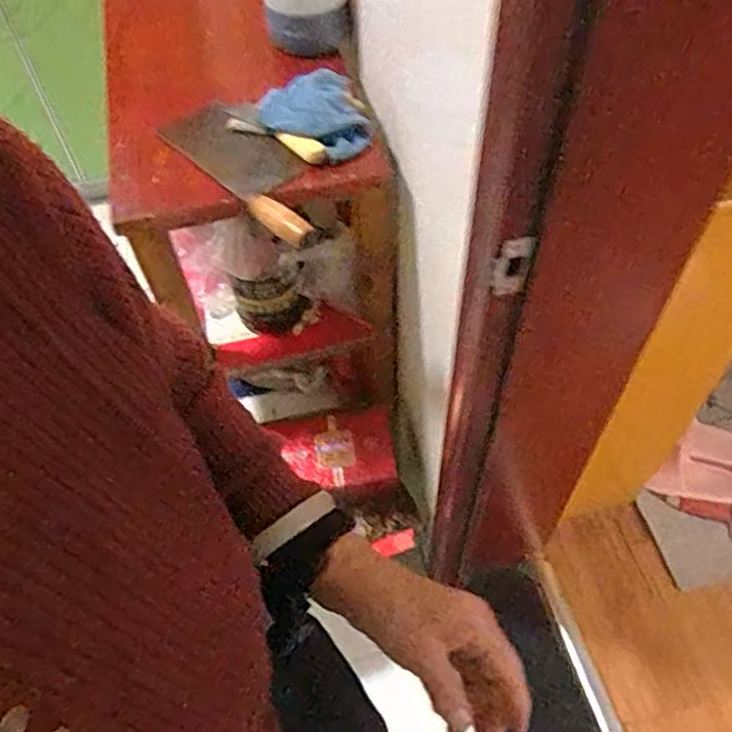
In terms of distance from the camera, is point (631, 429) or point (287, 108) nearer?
point (287, 108)

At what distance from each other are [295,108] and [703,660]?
49.58 inches

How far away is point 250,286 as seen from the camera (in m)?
1.027

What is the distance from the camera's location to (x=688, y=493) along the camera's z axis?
150.1 cm

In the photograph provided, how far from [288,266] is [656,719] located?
3.540 feet

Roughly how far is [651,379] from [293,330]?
2.399 feet

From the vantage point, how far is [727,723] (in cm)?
124.0

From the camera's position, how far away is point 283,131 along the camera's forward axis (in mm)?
834

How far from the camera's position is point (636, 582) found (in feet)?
4.561

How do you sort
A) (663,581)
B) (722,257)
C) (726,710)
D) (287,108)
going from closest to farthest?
1. (287,108)
2. (722,257)
3. (726,710)
4. (663,581)

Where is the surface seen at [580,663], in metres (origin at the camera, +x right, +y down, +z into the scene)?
(0.424, 0.587, 1.314)

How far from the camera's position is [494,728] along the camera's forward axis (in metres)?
0.468

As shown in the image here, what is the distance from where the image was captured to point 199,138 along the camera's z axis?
0.882 metres

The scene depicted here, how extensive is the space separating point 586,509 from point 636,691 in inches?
14.37

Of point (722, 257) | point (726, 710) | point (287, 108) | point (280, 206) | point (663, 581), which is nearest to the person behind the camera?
point (280, 206)

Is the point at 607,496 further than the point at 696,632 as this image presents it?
Yes

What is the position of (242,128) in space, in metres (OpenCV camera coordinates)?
(-0.161, -0.309, 0.869)

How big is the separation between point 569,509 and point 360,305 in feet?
2.378

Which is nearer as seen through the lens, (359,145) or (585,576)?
(359,145)

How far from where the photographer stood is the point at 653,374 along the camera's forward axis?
1.325m

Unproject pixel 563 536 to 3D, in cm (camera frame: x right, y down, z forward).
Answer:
(42.7, 37.0, 144.3)

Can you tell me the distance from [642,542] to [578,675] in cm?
31.7

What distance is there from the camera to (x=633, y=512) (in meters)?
1.482
